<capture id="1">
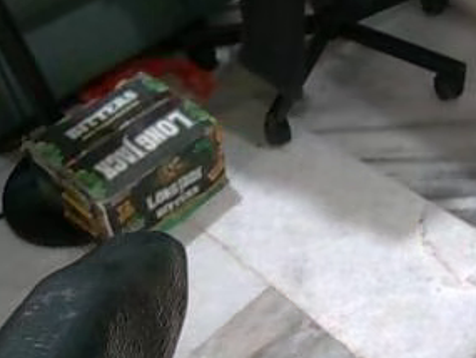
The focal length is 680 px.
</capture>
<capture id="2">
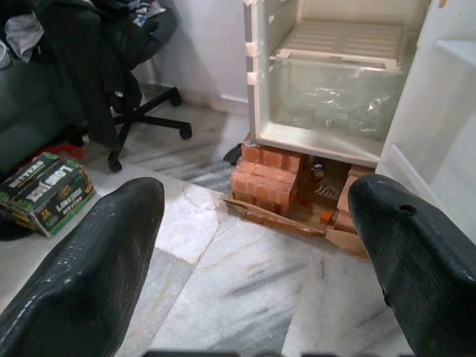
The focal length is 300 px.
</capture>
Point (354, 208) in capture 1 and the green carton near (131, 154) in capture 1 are 34.5 cm apart.
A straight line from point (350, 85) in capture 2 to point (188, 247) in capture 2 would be 66.2 cm long.
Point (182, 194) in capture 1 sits 109.2 cm from the camera.
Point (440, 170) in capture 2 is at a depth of 57.3 cm.
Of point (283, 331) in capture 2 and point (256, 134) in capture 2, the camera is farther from point (256, 134) in capture 2.
